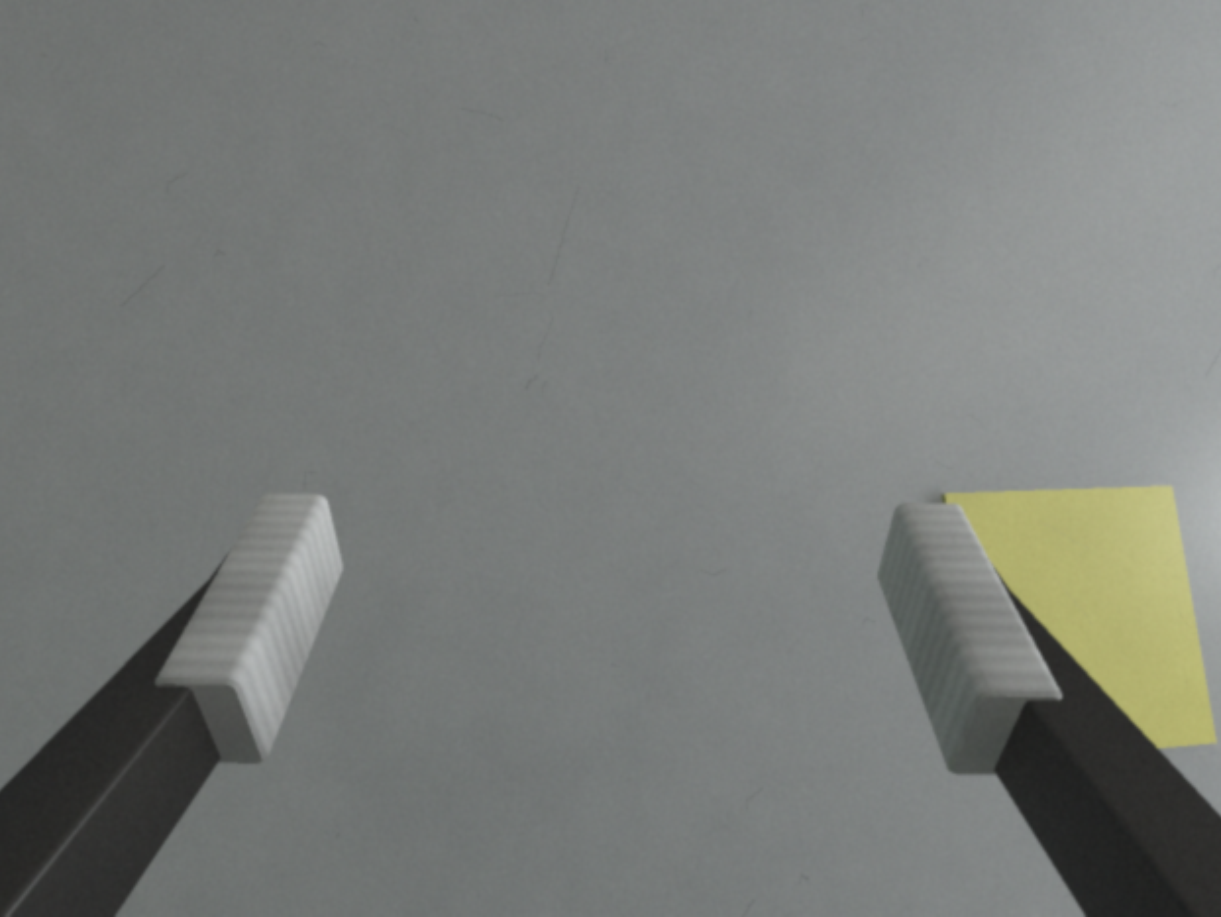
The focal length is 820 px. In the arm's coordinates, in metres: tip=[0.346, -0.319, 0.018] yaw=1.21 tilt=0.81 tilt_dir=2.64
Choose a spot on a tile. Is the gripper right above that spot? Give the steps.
Tile: pixel (1108, 593)
Going straight down, the gripper lands at: (560, 563)
Offset right in the image ≈ 0.162 m
Offset up in the image ≈ -0.006 m
Image right, in the arm's axes = (cos(yaw), sin(yaw)) = (cos(1.21), sin(1.21)) = (0.353, 0.936)
Image up, in the arm's axes = (-sin(yaw), cos(yaw)) = (-0.936, 0.353)
Move = offset right × image right + offset up × image up = 0.162 × (0.353, 0.936) + (-0.006) × (-0.936, 0.353) = (0.063, 0.150) m
New position = tip + move = (0.346, -0.319) + (0.063, 0.150) = (0.409, -0.169) m
Distance to move = √(0.063² + 0.150²) = 0.163 m
Lined up (within 0.02 m)? 0.163 ≥ 0.02, so no
